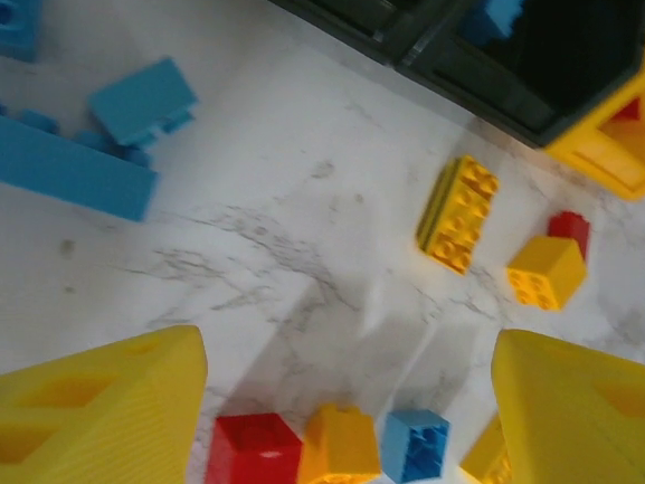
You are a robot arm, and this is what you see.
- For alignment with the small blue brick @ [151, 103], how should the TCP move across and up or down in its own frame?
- Left: 0.069 meters and up: 0.032 meters
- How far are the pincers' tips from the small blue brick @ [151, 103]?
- Approx. 0.111 meters
